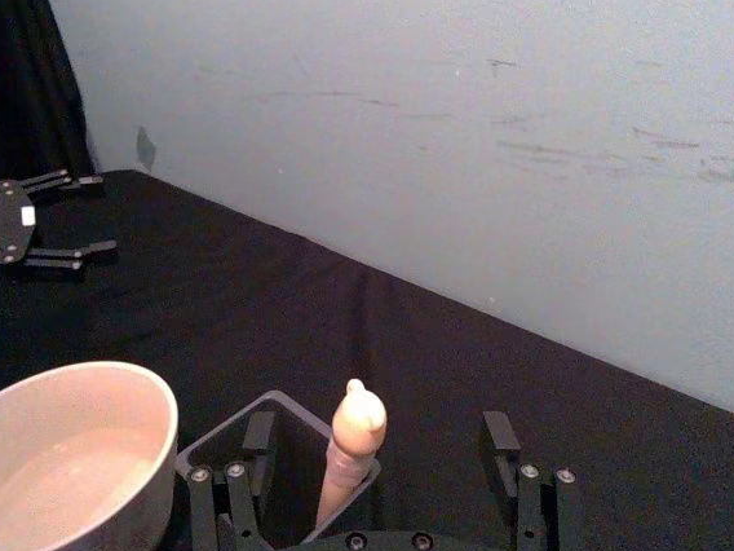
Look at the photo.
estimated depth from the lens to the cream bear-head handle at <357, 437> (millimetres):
163
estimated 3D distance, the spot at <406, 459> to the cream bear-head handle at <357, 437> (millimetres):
191
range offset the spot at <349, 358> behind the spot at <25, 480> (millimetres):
120
